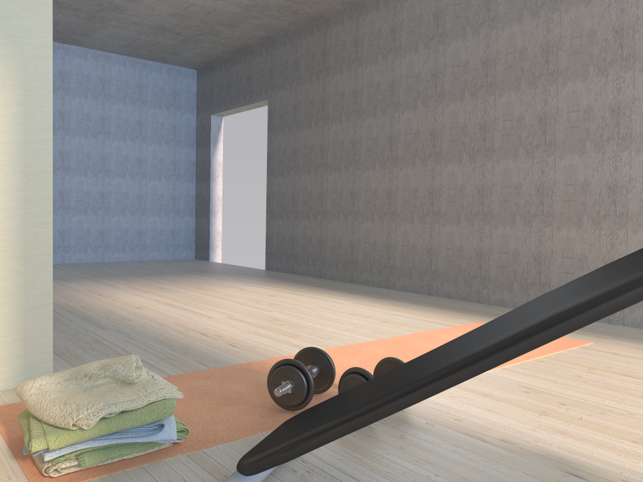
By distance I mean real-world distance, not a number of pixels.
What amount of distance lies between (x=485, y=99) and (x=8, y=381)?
12.2 feet

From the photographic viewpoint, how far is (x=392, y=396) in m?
1.08

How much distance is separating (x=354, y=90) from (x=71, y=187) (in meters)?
3.96

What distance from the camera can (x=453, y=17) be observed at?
4.57 metres

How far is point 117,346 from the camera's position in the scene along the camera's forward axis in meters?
2.75

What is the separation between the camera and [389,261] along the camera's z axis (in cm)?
517

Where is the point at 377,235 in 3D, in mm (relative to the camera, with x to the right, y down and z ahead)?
(533, -57, 5282)

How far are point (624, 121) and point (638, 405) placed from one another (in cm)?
219

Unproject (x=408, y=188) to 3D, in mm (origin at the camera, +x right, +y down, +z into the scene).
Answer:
(777, -468, 4973)

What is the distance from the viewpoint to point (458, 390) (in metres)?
2.16

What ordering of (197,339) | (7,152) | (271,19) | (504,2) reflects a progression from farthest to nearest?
1. (271,19)
2. (504,2)
3. (197,339)
4. (7,152)

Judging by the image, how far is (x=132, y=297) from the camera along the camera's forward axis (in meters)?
4.34

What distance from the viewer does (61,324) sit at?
327 centimetres

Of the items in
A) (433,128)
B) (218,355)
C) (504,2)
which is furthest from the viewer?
(433,128)

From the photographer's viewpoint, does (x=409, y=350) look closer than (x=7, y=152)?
No

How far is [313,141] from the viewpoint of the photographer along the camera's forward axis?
6033mm

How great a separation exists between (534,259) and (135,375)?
317 cm

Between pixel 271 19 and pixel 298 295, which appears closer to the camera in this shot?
pixel 298 295

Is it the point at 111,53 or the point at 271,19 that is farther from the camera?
the point at 111,53

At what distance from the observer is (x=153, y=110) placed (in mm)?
7750

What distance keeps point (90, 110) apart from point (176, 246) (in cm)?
215

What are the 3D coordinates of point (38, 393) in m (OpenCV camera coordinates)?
(-0.77, 0.42, 1.52)

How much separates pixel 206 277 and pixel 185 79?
3.54 meters
